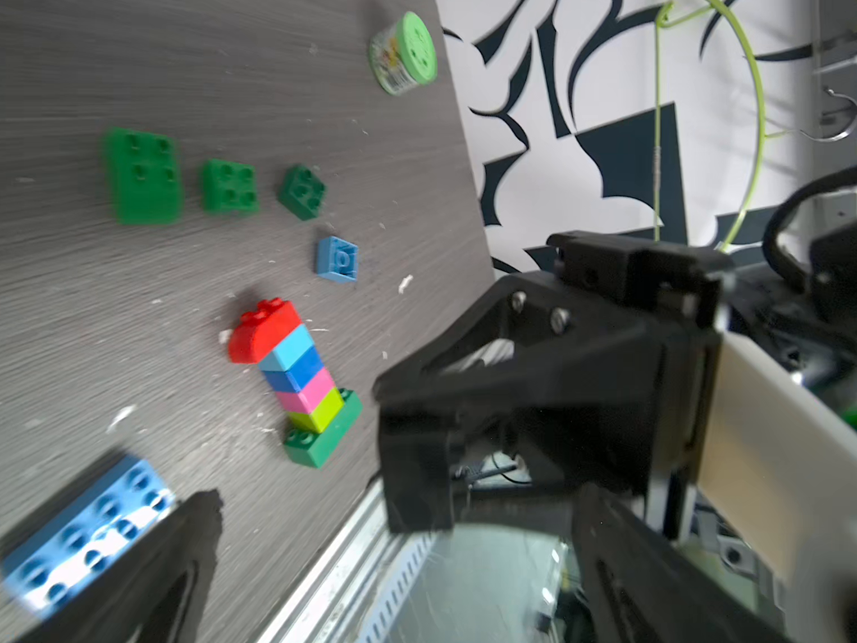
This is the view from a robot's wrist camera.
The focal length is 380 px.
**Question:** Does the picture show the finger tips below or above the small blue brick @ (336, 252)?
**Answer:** below

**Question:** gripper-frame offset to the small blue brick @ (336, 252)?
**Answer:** left 2.0 inches, down 1.2 inches, forward 10.3 inches

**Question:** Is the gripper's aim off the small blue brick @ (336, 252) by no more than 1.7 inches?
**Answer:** no

